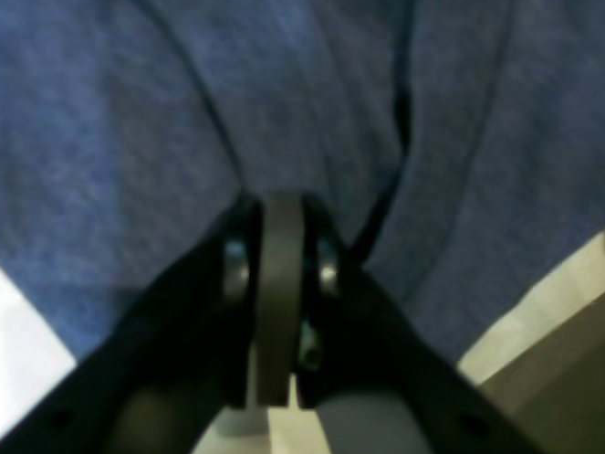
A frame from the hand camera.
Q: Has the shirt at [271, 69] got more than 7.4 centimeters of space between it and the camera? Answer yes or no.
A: yes
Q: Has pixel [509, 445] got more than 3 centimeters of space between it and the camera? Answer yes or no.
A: yes
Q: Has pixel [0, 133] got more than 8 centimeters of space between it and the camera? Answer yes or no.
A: yes
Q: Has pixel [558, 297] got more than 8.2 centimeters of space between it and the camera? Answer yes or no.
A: yes
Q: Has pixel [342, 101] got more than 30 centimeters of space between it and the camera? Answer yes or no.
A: no
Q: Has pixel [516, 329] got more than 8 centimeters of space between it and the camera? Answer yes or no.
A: yes
